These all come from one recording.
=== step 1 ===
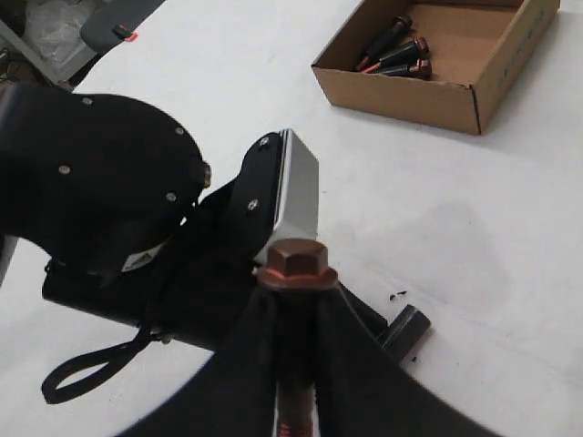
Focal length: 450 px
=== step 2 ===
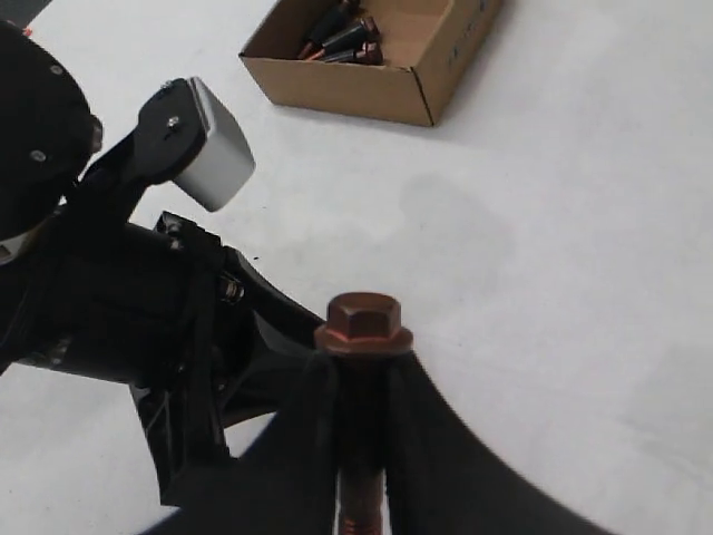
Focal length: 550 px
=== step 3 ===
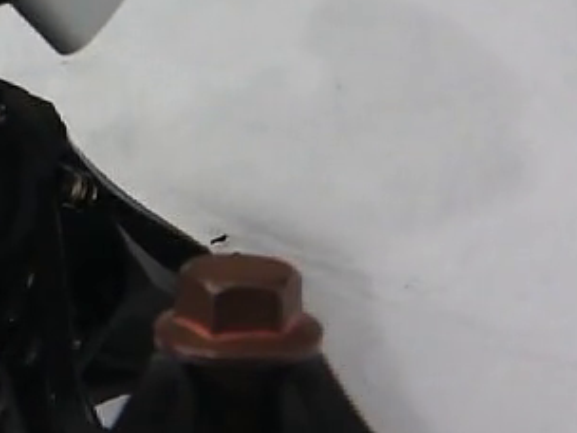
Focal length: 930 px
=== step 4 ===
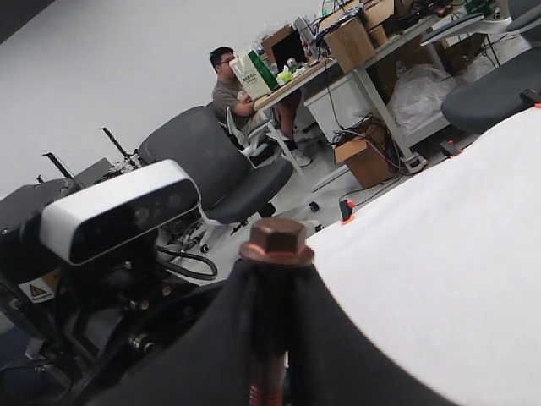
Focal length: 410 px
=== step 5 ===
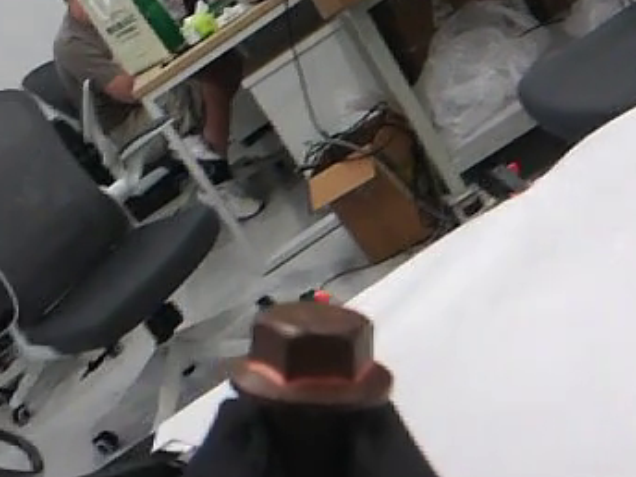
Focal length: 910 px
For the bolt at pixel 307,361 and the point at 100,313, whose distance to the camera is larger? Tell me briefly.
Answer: The point at 100,313 is farther.
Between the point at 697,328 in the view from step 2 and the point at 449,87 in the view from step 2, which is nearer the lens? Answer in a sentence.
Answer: It looks like the point at 697,328 in the view from step 2 is nearer.
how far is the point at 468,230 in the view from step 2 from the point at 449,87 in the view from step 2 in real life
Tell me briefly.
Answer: Roughly 10.3 cm in a straight line.
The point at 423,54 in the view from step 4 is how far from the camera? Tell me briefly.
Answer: Somewhere near 228.9 cm.
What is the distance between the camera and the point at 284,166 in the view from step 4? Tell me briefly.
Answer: 217.4 cm from the camera.
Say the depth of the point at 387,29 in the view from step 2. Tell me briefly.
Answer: 40.5 cm.
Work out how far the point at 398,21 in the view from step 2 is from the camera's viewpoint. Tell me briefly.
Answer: Roughly 40.3 cm.
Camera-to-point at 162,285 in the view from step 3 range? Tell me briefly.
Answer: Roughly 21.3 cm.
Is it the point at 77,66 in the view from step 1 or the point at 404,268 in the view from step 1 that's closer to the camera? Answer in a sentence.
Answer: The point at 404,268 in the view from step 1 is closest.
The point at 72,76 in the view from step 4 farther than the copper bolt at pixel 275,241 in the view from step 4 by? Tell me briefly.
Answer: My estimate is 349.8 cm.
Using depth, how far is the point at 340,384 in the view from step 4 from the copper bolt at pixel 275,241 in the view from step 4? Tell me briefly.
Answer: It comes to 3.7 cm.
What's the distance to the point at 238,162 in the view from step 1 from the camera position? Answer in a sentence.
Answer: The camera is 42.7 cm from the point at 238,162 in the view from step 1.
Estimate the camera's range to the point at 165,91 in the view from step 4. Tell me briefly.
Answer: 356.7 cm.
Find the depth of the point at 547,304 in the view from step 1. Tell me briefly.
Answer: 24.4 cm.
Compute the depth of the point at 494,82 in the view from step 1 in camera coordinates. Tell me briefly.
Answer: 30.6 cm from the camera.
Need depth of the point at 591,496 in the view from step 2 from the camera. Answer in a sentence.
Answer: The point at 591,496 in the view from step 2 sits about 22.0 cm away.
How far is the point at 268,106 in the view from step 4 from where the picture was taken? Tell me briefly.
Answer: Around 247.8 cm.
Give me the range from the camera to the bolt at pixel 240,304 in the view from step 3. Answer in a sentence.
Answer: The bolt at pixel 240,304 in the view from step 3 sits about 10.3 cm away.
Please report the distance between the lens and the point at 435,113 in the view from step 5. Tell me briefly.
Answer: I'd say 223.7 cm.
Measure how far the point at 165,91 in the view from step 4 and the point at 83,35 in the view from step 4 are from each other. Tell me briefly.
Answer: Roughly 81.0 cm in a straight line.
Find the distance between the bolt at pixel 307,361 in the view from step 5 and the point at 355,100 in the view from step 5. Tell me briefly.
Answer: Best guess: 236.8 cm.
